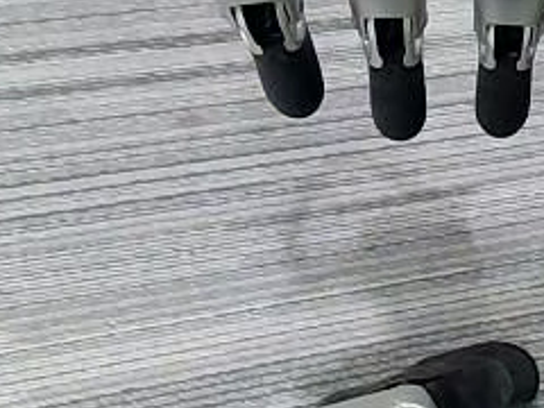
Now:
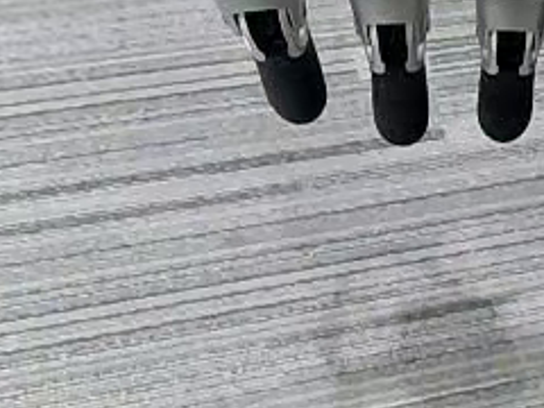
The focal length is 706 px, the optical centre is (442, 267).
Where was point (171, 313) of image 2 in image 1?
[125, 193]
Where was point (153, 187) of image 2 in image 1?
[100, 60]
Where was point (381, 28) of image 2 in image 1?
on the gripper
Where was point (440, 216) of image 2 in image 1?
hidden
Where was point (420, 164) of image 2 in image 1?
hidden
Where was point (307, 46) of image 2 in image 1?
on the gripper
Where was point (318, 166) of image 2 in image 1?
hidden
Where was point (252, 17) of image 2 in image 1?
on the gripper
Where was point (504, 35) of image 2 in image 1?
on the gripper
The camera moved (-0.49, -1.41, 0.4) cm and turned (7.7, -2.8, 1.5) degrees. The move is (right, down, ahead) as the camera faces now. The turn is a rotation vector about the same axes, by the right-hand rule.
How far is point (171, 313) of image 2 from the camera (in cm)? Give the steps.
Match in image 1: (125, 193)
Lens distortion: small
Without the rotation = (125, 193) rotated by (-7.7, 2.8, -1.5) degrees = (166, 296)
Disparity in y = 296 - 313 = -17 px
Pixels from centre = 296 - 267 = 29 px
Depth = (focal length * move down - pixels from centre * move ahead) / disparity = (706 * (-1.41) - 29 * 0.4) / (-17) = (-995.46 - 11.6) / (-17) = -1007.06 / (-17) = 59.2 cm
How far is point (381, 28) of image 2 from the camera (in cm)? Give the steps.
Match in image 1: it moves with the camera, so can't triangulate
Estimated depth ~ 18.6 cm
